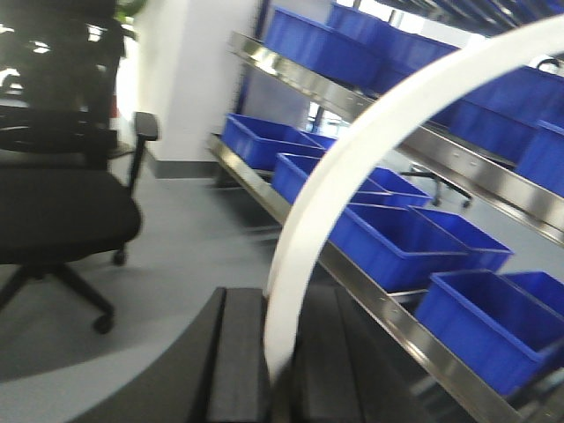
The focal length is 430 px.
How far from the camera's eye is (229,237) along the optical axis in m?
2.16

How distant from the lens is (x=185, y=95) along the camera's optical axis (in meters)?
2.31

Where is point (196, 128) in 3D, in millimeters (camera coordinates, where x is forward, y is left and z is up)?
(2407, 416, 352)

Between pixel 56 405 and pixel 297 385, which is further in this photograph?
pixel 56 405

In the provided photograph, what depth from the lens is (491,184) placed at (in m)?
1.05

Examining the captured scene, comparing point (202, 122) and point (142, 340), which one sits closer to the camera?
point (142, 340)

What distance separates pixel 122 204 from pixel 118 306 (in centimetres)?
40.8

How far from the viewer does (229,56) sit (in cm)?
228.4

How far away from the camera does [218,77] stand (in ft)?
7.58

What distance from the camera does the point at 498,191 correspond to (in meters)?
1.04

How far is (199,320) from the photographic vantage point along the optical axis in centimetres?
9.4

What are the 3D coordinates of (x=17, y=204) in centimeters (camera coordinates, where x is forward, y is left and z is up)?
(131.0, 75.7, -3.6)

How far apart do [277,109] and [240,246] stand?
0.88m

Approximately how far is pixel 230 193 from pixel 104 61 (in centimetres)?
119.9

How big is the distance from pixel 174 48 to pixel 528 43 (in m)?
2.34

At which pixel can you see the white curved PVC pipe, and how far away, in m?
(339, 162), 0.090 m

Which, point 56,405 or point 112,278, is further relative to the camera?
point 112,278

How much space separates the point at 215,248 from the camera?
2.06 meters
